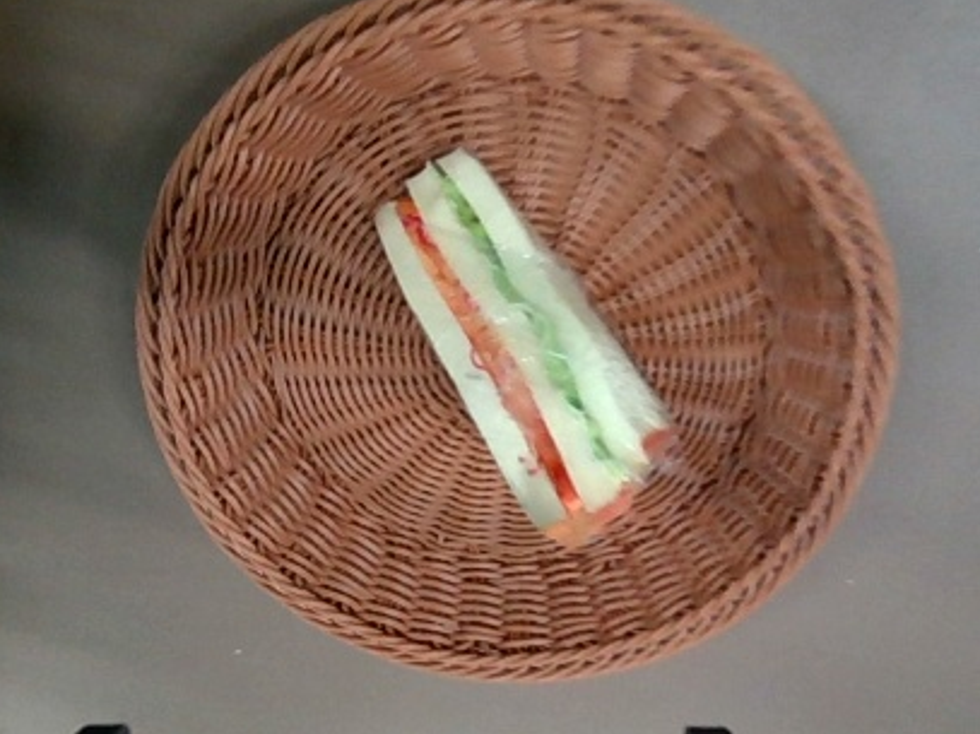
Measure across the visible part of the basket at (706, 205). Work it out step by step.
Physical size ≈ 28.9 cm
Edges: (138, 324), (896, 324)
Apparent size = 896 - 138 = 758 px
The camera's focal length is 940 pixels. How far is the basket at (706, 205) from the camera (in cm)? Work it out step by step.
Depth = focal length × physical size / apparent size = 940 × 28.9 / 758 = 35.8 cm
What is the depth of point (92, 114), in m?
0.383
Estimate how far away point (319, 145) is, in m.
0.367
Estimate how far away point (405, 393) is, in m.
0.413
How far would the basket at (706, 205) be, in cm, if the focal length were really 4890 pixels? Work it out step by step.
Depth = focal length × physical size / apparent size = 4890 × 28.9 / 758 = 186.4 cm
